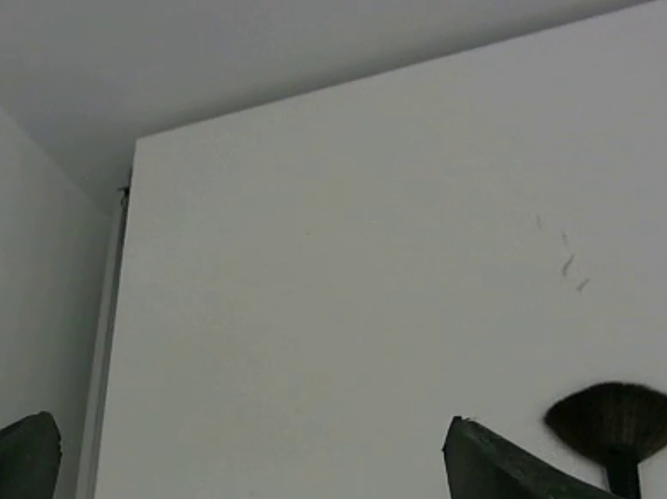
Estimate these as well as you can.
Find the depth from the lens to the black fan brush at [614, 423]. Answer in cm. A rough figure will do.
39
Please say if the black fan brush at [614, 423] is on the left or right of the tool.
right
